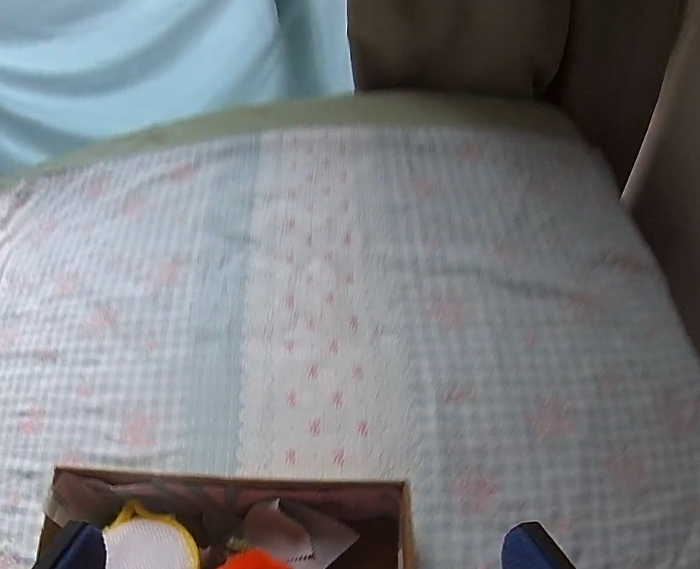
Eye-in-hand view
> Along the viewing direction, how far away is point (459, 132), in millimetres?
The depth is 708 mm.
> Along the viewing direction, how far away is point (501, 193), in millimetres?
The depth is 626 mm.
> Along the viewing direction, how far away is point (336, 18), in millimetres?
The depth is 889 mm.
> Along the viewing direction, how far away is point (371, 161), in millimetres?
The depth is 676 mm.
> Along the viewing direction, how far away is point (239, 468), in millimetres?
The depth is 429 mm.
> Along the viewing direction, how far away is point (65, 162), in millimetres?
The depth is 780 mm.
